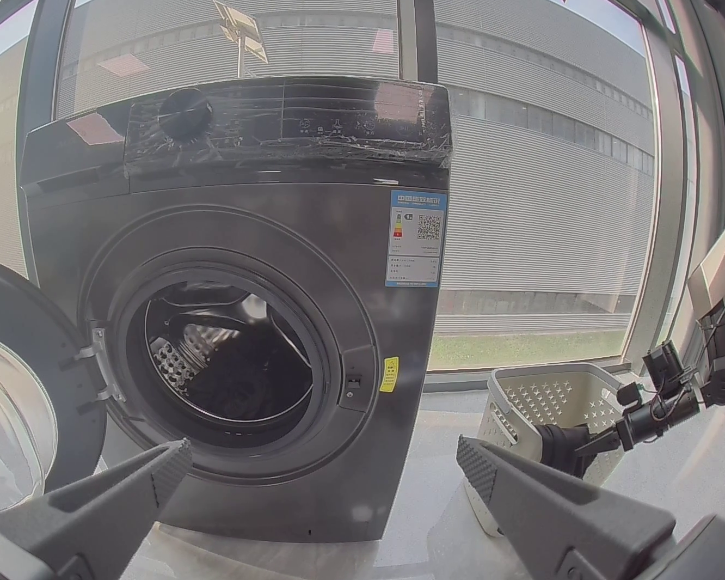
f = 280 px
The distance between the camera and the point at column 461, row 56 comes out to 799 millimeters.
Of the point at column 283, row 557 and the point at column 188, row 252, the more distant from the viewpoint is the point at column 283, row 557.
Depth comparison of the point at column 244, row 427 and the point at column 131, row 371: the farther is the point at column 244, row 427.
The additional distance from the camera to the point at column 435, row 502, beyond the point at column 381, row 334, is 277 millimeters.
